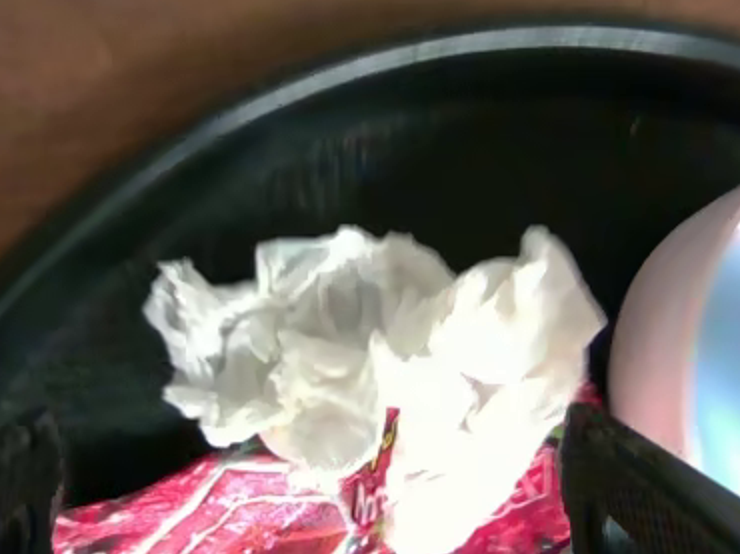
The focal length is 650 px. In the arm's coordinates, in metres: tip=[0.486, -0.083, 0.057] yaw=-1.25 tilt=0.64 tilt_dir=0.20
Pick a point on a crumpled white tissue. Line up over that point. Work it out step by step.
Crumpled white tissue: at (355, 349)
Going straight down, the gripper lands at: (292, 403)
Gap right in the image ≈ 0.014 m
Gap up in the image ≈ 0.012 m
Image right, in the arm's axes = (cos(yaw), sin(yaw)) = (cos(-1.25), sin(-1.25)) = (0.315, -0.949)
Image up, in the arm's axes = (-sin(yaw), cos(yaw)) = (0.949, 0.315)
Move = gap right × image right + gap up × image up = 0.014 × (0.315, -0.949) + 0.012 × (0.949, 0.315) = (0.016, -0.010) m
New position = tip + move = (0.486, -0.083) + (0.016, -0.010) = (0.502, -0.093) m
Length of the move = √(0.016² + (-0.010)²) = 0.019 m
Lined up already (within 0.02 m)? 0.019 < 0.02, so yes
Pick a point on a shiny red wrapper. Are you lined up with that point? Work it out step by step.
Shiny red wrapper: at (215, 521)
Going straight down, the gripper lands at: (292, 403)
Gap right in the image ≈ -0.016 m
Gap up in the image ≈ -0.026 m
Image right, in the arm's axes = (cos(yaw), sin(yaw)) = (cos(-1.25), sin(-1.25)) = (0.315, -0.949)
Image up, in the arm's axes = (-sin(yaw), cos(yaw)) = (0.949, 0.315)
Move = gap right × image right + gap up × image up = -0.016 × (0.315, -0.949) + (-0.026) × (0.949, 0.315) = (-0.030, 0.007) m
New position = tip + move = (0.486, -0.083) + (-0.030, 0.007) = (0.456, -0.076) m
Length of the move = √((-0.030)² + 0.007²) = 0.031 m
Lined up (within 0.02 m)? 0.031 ≥ 0.02, so no
